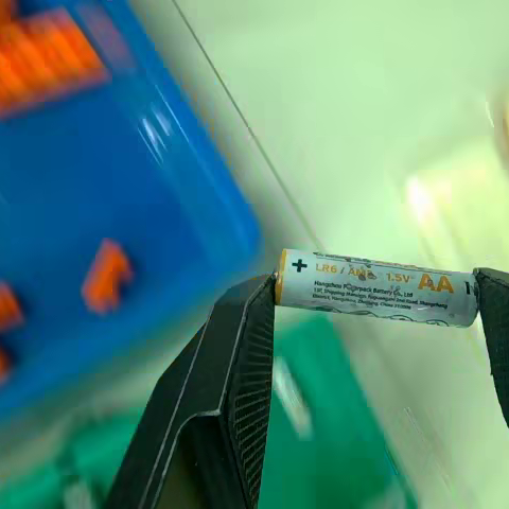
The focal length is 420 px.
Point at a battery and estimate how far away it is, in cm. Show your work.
Location: (378, 287)
Endpoints: (277, 276), (476, 301)
Apparent span = √((476 − 277)² + (301 − 276)²) = 201 px
Real span ≈ 4.8 cm
Distance from the camera = focal length × real span ÷ apparent span = 420 × 4.8 ÷ 201 = 10.0 cm
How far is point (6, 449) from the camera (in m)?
0.20
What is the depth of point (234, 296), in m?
0.09
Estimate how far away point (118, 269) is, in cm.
22.8
